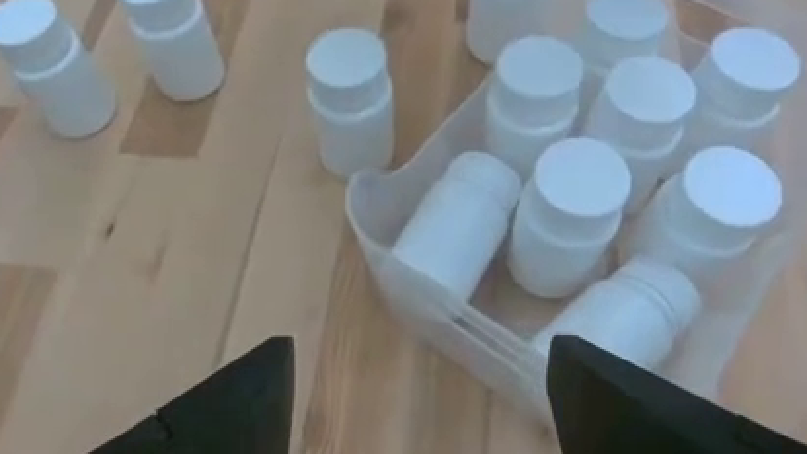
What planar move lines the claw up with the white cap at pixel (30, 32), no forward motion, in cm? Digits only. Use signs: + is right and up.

-17.2, 4.8

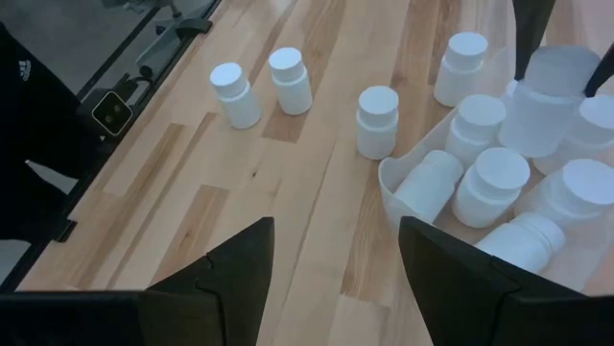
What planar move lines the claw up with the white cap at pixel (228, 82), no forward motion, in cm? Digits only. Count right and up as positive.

-9.5, 3.2

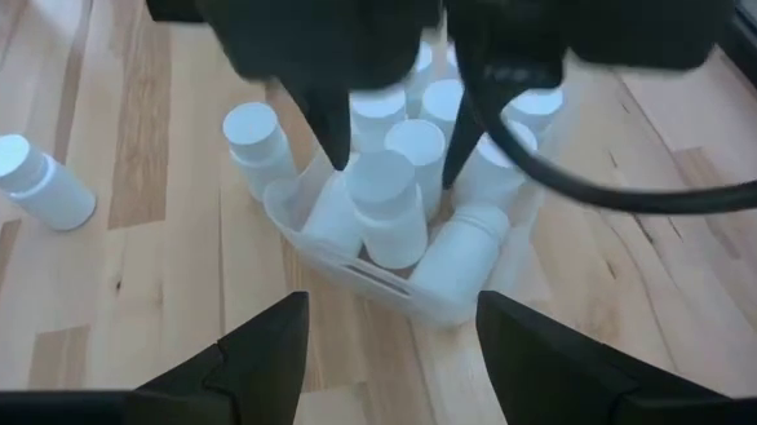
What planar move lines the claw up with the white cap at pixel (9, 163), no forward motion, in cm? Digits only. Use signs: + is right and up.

-23.5, 0.5

